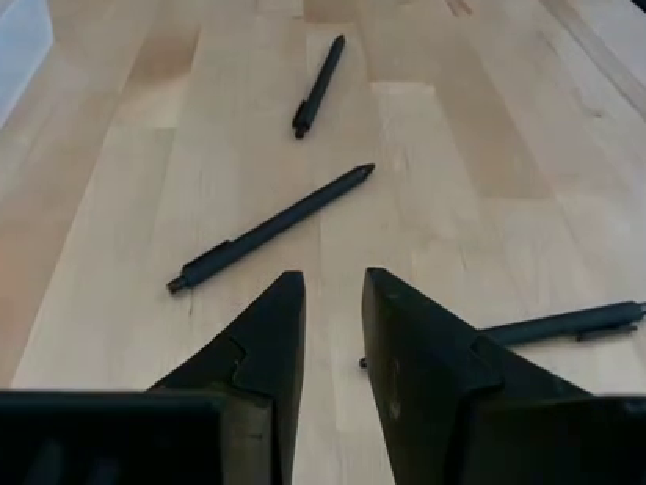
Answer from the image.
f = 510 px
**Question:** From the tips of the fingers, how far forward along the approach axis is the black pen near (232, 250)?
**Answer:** 138 mm or so.

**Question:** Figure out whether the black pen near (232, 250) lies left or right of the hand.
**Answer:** Left, I think.

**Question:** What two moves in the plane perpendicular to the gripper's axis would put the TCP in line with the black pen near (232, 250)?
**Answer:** It's 36 mm to the left and 53 mm down.

